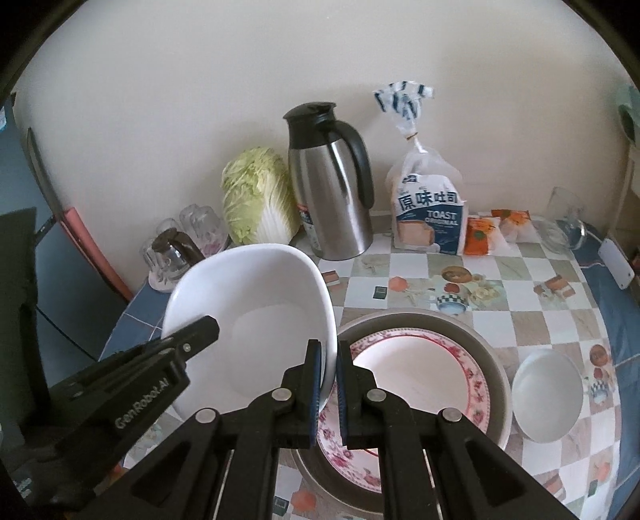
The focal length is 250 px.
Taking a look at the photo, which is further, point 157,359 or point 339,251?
point 339,251

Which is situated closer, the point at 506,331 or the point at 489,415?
the point at 489,415

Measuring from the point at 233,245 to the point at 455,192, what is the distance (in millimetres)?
497

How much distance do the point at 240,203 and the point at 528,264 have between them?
21.16 inches

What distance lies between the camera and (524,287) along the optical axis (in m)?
0.31

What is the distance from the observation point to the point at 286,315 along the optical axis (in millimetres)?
173

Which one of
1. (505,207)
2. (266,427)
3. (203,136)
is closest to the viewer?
(266,427)

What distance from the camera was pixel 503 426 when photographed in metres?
0.16

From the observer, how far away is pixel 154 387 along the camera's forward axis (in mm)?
76

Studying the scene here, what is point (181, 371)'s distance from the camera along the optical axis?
96 millimetres

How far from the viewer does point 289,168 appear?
1.215ft

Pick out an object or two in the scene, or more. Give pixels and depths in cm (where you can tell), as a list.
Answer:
- small white bowl (548, 404)
- glass jug (564, 224)
- grey plate (496, 360): 20.8 cm
- floral-rimmed plate (420, 384)

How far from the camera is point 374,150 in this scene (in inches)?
17.13

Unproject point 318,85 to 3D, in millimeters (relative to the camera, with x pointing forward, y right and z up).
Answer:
(358, -11, 373)

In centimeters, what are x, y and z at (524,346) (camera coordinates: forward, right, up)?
(25.3, 28.3, -9.1)

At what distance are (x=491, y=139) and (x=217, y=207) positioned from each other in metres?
0.70

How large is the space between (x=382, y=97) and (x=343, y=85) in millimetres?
112

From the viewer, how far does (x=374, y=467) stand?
7.36 inches
